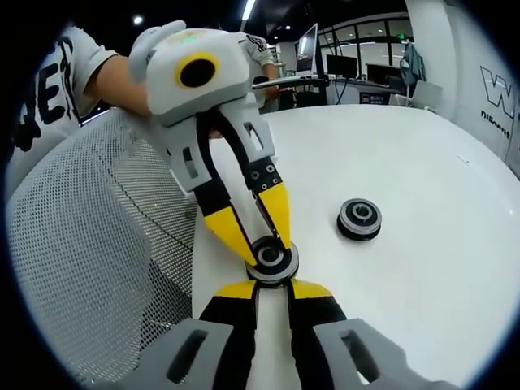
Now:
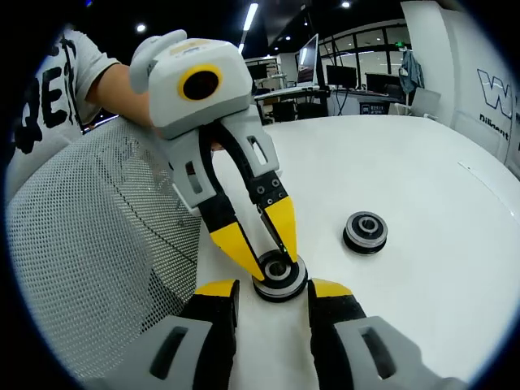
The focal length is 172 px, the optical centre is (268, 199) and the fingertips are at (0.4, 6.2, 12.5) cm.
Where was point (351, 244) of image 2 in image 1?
[344, 231]
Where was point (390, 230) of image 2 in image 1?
[384, 217]
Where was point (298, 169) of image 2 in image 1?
[295, 157]
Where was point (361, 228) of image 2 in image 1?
[354, 215]
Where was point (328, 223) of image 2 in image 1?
[323, 208]
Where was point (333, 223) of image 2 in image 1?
[327, 209]
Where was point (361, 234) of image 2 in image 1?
[355, 221]
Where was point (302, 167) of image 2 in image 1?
[299, 155]
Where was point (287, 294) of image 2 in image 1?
[278, 280]
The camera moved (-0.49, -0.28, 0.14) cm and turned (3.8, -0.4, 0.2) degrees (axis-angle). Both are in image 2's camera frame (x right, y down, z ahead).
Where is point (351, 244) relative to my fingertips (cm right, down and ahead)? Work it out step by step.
Match in image 1: (344, 231)
Lens distortion: too large to triangulate
Estimated depth ≈ 13.5 cm
Right of the camera ≈ 7.3 cm
Down from the camera ≈ 4.0 cm
Offset = (right, down, depth) - fingertips = (7.3, 4.0, 13.5) - (0.4, 6.2, 12.5) = (6.9, -2.2, 1.0) cm
If I closed now, would that point be between the fingertips? no
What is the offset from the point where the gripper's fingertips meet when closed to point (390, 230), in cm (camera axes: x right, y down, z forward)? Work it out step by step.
Match in image 1: (384, 217)
Lens distortion: too large to triangulate
Estimated depth ≈ 14.4 cm
Right of the camera ≈ 12.7 cm
Down from the camera ≈ 3.2 cm
Offset = (right, down, depth) - fingertips = (12.7, 3.2, 14.4) - (0.4, 6.2, 12.5) = (12.3, -3.0, 1.9) cm
If I closed now, would that point be between the fingertips? no
